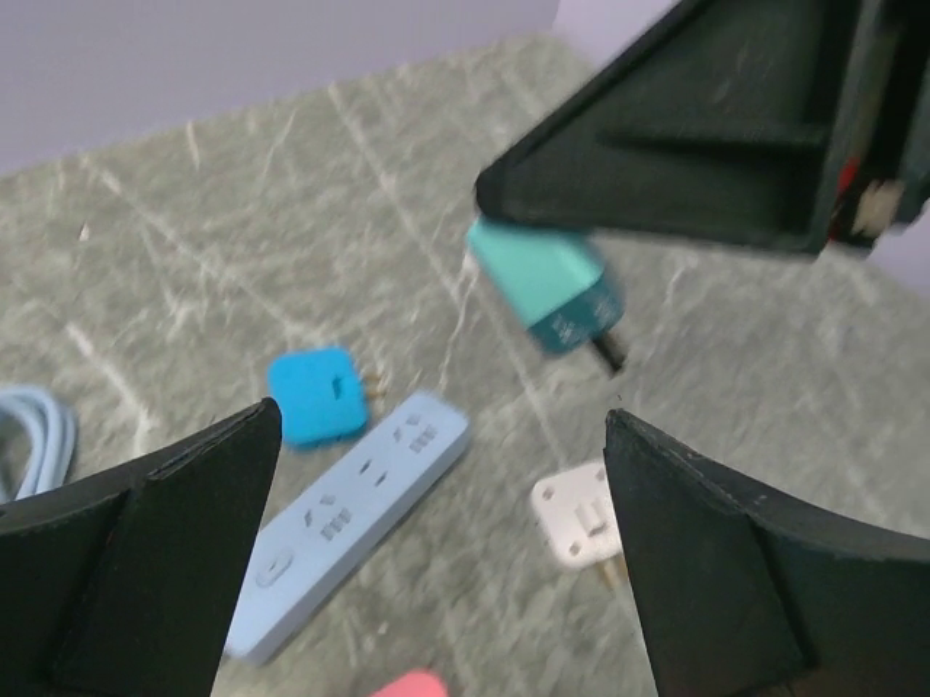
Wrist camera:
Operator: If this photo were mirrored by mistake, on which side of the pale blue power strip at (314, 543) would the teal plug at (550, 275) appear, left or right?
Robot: left
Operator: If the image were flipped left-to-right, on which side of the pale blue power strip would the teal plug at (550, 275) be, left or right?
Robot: left
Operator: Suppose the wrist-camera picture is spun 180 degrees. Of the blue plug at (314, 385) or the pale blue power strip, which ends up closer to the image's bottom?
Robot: the blue plug
